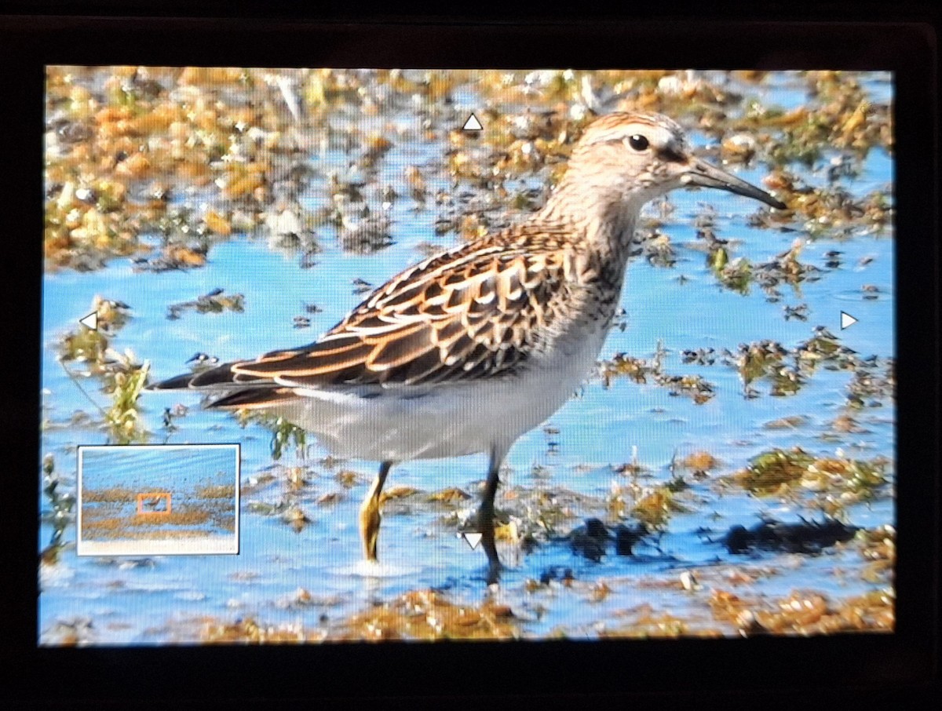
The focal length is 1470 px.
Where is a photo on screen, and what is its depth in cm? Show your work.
Pixel: (465, 356)
Endpoints: (43, 356), (894, 349)
Apparent size = sqrt((894 - 43)^2 + (356 - 349)^2) = 851 px
True size ≈ 6.4 cm
Distance = focal length * true size / apparent size = 1470 * 6.4 / 851 = 11.1 cm
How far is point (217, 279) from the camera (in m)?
0.110
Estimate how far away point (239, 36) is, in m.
0.109
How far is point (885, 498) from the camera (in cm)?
11.2
